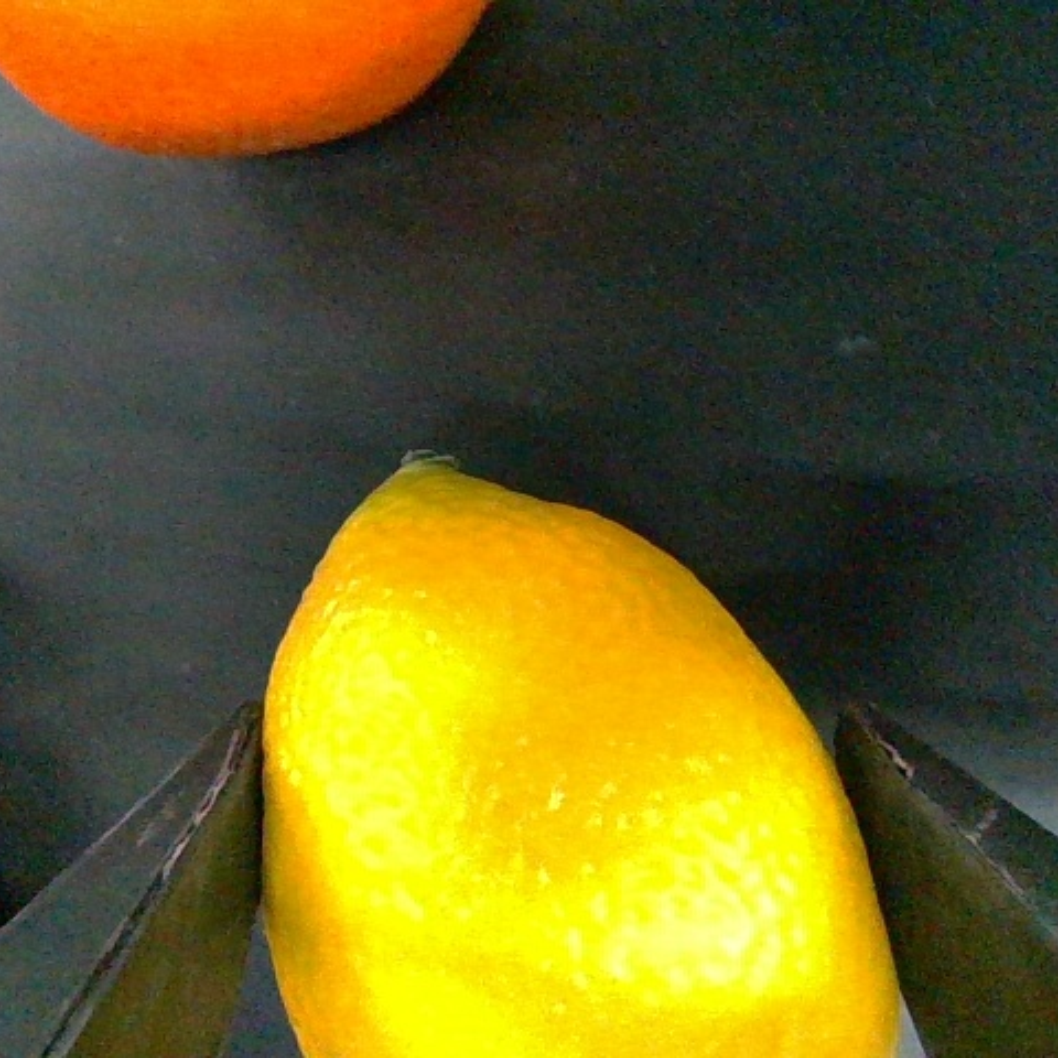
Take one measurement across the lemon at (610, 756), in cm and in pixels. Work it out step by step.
Physical size ≈ 5.4 cm
Edges: (265, 756), (825, 756)
Size in the image = 825 − 265 = 560 px
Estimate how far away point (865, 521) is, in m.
0.122
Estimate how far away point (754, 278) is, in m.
0.130
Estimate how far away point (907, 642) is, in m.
0.119
